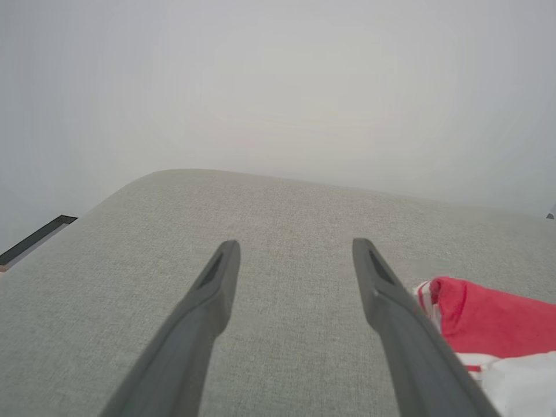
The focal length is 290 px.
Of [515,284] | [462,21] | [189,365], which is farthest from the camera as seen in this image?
[462,21]

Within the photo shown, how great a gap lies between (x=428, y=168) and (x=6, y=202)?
113.2 centimetres

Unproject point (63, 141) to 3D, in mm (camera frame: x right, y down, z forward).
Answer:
(-578, -183, 796)

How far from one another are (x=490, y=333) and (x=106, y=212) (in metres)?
0.430

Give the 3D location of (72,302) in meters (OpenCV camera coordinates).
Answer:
(-0.170, 0.078, 0.247)

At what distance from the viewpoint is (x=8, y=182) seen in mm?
826

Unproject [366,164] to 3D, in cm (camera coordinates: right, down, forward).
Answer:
(21.0, -10.3, 65.8)

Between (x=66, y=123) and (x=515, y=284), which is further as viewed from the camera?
(x=66, y=123)

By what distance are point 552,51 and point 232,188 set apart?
636mm

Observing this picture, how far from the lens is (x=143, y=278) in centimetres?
26.8

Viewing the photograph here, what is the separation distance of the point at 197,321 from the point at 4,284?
0.307 meters

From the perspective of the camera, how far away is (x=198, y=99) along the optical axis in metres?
0.657

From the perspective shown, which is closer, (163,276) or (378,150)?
(163,276)

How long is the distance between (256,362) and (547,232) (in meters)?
0.412

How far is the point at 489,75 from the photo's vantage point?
510 mm

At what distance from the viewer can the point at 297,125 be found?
0.643 meters

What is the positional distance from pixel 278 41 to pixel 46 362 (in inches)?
23.02

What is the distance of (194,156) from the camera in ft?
2.424

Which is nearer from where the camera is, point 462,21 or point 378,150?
point 462,21

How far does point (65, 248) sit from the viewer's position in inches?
12.31

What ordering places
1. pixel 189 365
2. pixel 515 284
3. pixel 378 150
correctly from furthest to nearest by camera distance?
pixel 378 150 → pixel 515 284 → pixel 189 365

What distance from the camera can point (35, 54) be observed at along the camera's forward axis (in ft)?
2.208

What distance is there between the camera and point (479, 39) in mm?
480
